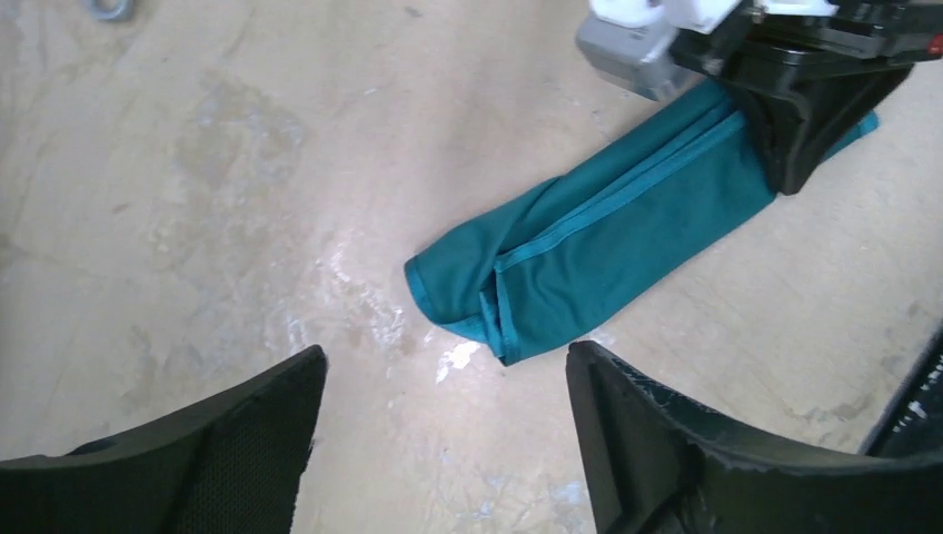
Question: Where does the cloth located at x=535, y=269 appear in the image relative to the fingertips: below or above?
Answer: Above.

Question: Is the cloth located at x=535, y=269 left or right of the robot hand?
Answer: right

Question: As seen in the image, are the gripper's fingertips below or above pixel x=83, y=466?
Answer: Above.

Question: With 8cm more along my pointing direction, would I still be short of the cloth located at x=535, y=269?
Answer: Yes.

